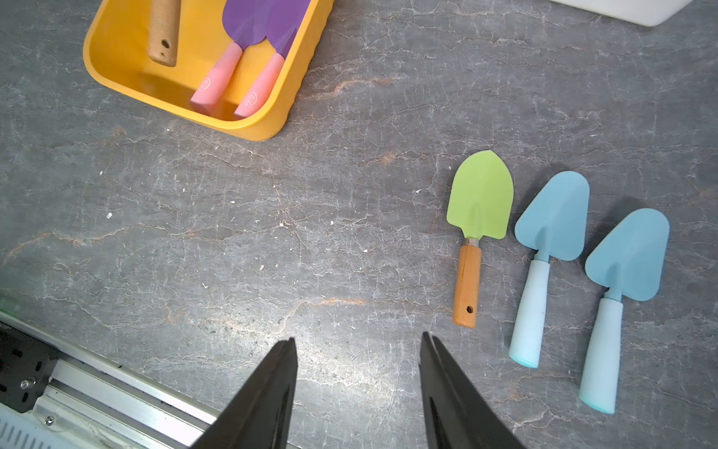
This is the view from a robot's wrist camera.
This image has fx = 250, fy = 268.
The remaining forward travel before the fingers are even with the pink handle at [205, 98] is 27.2 cm.
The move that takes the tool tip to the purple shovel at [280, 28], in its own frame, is 10.5 cm to the left, 15.1 cm up and 35.6 cm forward.
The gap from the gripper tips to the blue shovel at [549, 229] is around 29.5 cm.
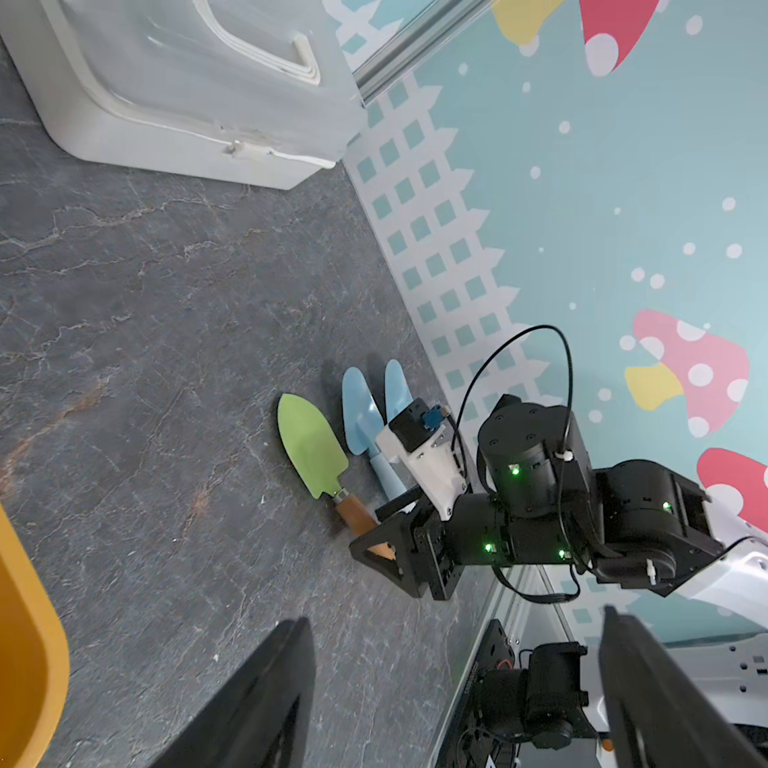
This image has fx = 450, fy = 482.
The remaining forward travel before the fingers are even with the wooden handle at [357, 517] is 29.0 cm.
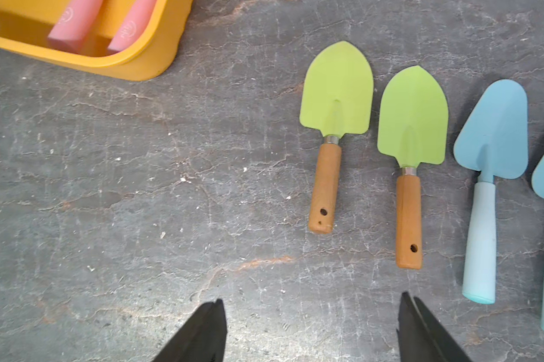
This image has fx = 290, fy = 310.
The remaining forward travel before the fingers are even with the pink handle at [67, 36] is 23.7 cm.
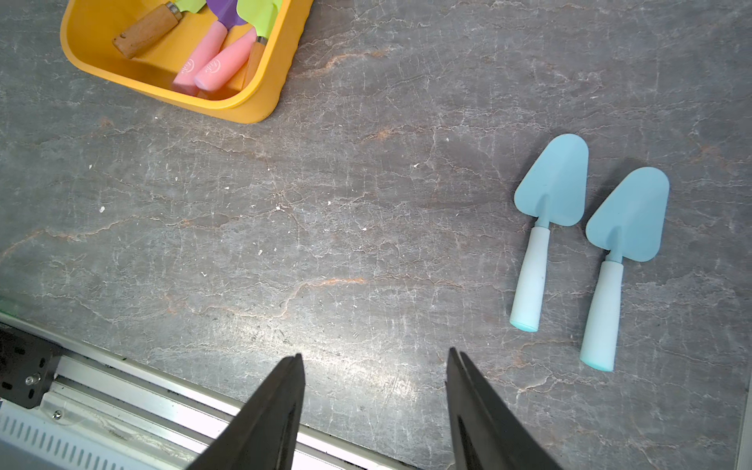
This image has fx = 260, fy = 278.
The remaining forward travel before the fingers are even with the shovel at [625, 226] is 19.3 cm.
